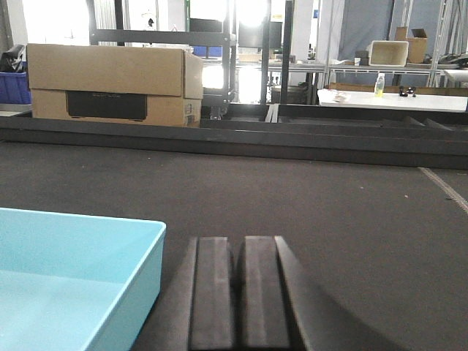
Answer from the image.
For the pale turquoise bin @ [80, 276] to come late in a sideways sweep across the picture, which side should the sweep start on, right or left?
Right.
If this photo were rotated 90 degrees counterclockwise, would the cardboard box @ [115, 84] end up nearer the bottom or top?
Bottom.
